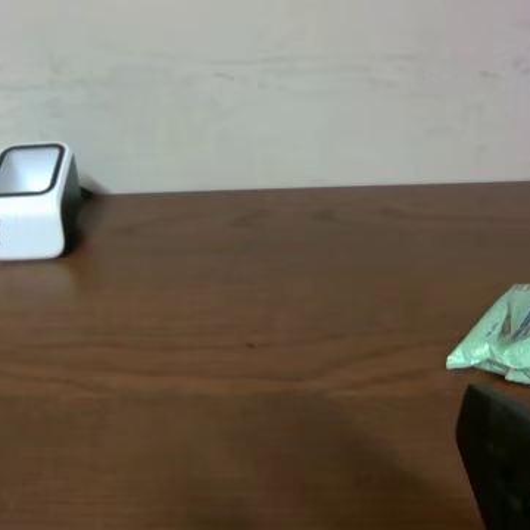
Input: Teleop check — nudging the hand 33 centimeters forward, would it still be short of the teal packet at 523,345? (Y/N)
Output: N
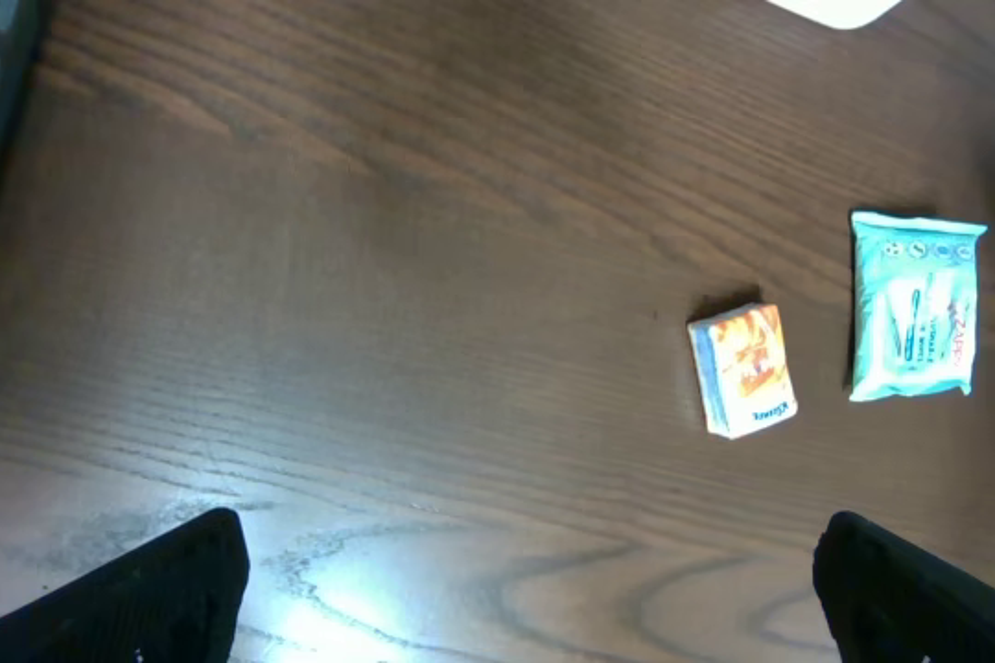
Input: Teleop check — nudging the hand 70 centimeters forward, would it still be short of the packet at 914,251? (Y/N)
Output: N
